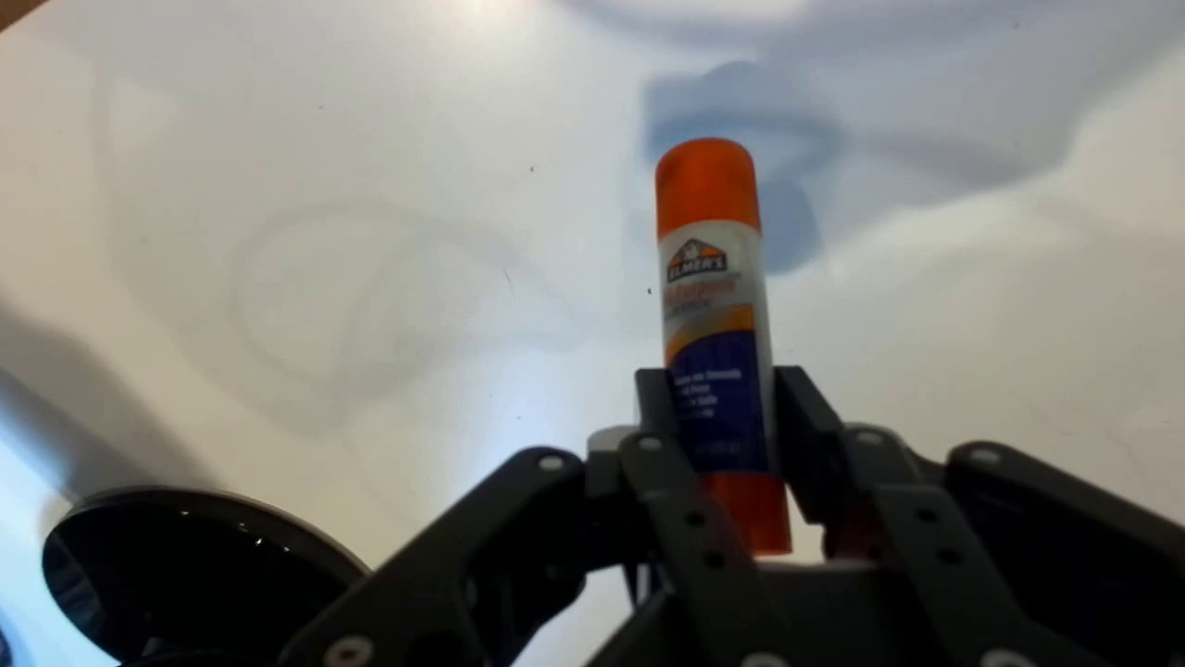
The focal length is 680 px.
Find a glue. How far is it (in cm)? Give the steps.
Position in the image: (713, 306)
Endpoints: (664, 353), (769, 343)
Size in the image = √((769 - 664)² + (353 - 343)²) = 105 px
Real size ≈ 2.5 cm
Distance = focal length × real size / size in the image = 680 × 2.5 / 105 = 16.2 cm
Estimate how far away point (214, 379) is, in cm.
30.6
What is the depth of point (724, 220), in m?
0.173
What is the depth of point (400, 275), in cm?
27.3
